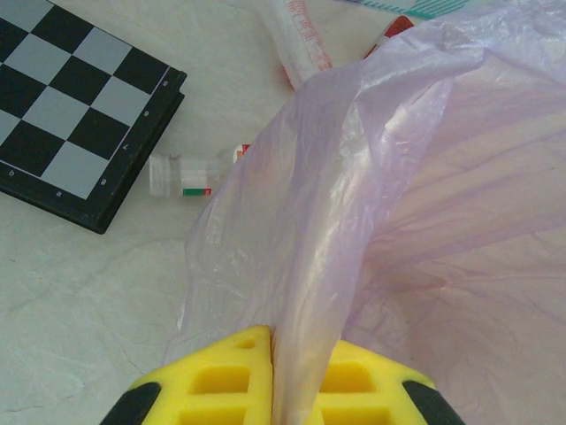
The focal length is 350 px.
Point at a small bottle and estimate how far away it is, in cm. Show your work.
Position in the image: (175, 176)
Opposite edges: (198, 158), (202, 195)
Apparent span = sqrt((202 - 198)**2 + (195 - 158)**2) = 37 px
Actual span ~ 3.6 cm
Depth = focal length * actual span / apparent span = 350 * 3.6 / 37 = 34.1 cm
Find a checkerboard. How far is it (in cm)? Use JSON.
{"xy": [89, 102], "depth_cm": 32.2}
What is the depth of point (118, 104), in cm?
33.0
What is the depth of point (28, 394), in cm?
28.7
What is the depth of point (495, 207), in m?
0.230
